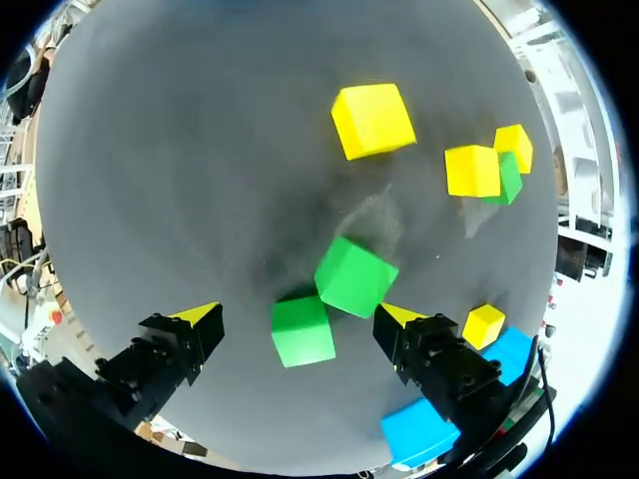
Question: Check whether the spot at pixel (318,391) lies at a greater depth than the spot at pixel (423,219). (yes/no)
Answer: Yes.

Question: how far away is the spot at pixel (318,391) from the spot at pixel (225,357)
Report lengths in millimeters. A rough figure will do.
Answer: approx 83 mm

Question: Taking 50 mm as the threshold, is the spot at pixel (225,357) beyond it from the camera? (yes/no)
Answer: Yes.

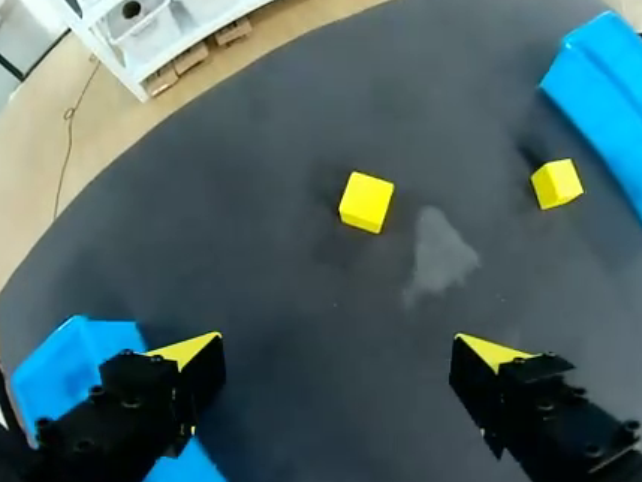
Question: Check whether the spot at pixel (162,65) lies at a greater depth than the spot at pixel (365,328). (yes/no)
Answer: Yes.

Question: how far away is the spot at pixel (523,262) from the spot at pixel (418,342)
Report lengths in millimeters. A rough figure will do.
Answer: approx 105 mm

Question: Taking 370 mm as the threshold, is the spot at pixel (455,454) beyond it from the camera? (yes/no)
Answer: No.

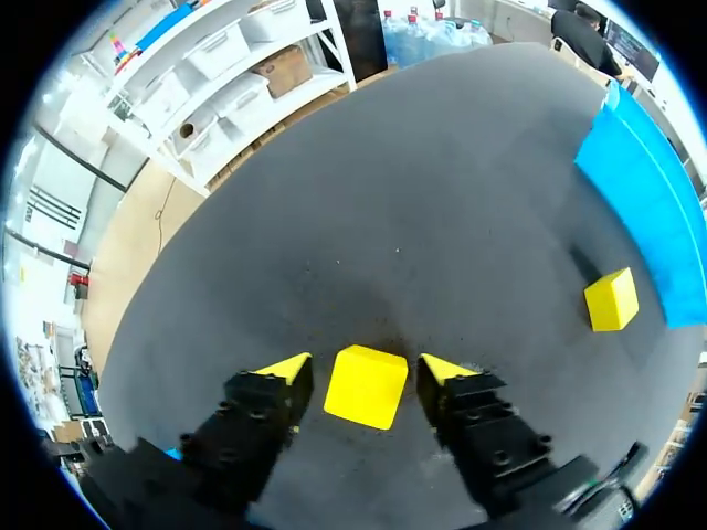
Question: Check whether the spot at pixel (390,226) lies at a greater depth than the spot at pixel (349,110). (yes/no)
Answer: No.

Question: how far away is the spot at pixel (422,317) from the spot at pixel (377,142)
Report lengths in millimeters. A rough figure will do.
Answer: approx 124 mm

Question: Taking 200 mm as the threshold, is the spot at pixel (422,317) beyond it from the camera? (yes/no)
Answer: No.

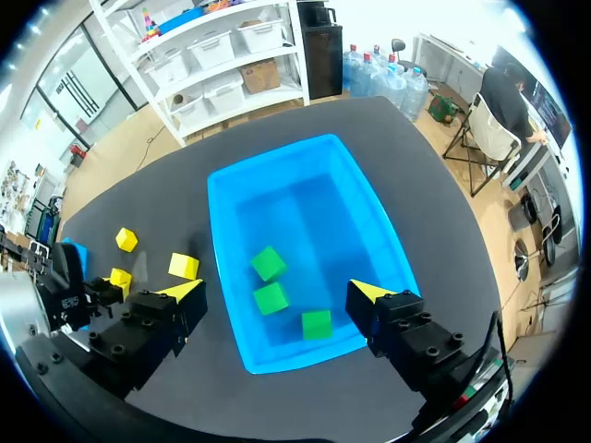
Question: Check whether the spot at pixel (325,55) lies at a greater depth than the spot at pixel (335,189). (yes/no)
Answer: Yes.

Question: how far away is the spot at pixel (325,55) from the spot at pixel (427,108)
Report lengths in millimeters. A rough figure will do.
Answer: approx 1047 mm

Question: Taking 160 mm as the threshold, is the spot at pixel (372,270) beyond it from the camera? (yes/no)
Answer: Yes.

